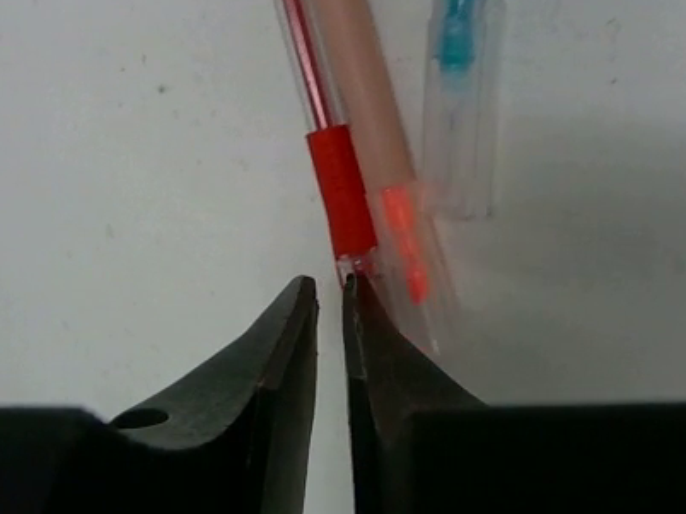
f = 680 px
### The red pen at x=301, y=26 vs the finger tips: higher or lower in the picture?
higher

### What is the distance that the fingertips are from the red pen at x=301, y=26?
61mm

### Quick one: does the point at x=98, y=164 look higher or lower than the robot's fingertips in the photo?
higher

